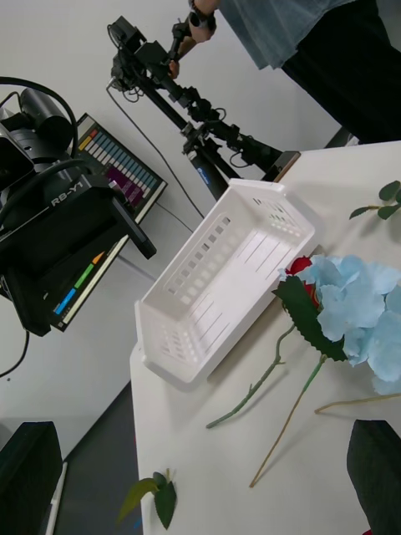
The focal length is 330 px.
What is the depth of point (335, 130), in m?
2.442
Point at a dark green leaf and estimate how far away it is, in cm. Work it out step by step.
Position in the image: (166, 500)
Endpoints: (155, 505), (175, 505)
Apparent span = 175 - 155 = 20 px
Physical span ≈ 3.0 cm
Distance from the camera = focal length * physical span / apparent span = 330 * 3.0 / 20 = 49.5 cm
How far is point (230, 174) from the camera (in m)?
1.090
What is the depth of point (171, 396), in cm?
63.6
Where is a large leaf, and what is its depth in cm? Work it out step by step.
Position in the image: (292, 294)
Endpoints: (284, 282), (337, 360)
Apparent span = sqrt((337 - 284)^2 + (360 - 282)^2) = 94 px
Physical span ≈ 7.9 cm
Distance from the camera = focal length * physical span / apparent span = 330 * 7.9 / 94 = 27.7 cm
